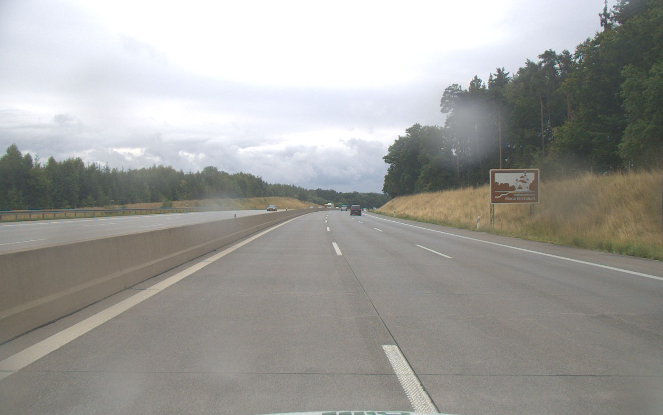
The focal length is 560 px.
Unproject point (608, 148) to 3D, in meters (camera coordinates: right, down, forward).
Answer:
(27.39, -5.37, 56.23)

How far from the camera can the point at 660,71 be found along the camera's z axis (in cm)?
4089

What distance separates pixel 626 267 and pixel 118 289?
505 inches

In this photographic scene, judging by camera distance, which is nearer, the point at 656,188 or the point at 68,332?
the point at 68,332

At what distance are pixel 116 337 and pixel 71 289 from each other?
6.48 ft

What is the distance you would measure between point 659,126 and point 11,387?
4773 centimetres

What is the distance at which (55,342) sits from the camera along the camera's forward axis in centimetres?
605

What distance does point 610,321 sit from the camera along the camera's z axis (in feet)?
25.3

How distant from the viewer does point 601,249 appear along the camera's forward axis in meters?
21.8

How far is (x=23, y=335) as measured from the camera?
6.22 meters

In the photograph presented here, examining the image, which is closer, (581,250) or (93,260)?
(93,260)

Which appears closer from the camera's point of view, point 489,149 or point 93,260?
point 93,260

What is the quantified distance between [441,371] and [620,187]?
1290 inches

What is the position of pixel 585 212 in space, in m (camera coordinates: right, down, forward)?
(15.40, 0.49, 34.58)

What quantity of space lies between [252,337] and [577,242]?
22786 millimetres

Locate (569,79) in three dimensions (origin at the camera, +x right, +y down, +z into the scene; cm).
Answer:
(2561, -1303, 6140)

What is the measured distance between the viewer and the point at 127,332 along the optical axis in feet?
21.8

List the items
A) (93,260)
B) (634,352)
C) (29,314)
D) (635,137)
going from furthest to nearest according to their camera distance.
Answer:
1. (635,137)
2. (93,260)
3. (29,314)
4. (634,352)

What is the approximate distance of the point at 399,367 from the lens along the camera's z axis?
5.38 meters

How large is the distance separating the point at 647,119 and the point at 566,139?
1100 centimetres

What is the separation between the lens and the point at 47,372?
16.5ft

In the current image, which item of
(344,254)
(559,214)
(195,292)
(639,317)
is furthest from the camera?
(559,214)

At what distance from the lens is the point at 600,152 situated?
56459mm
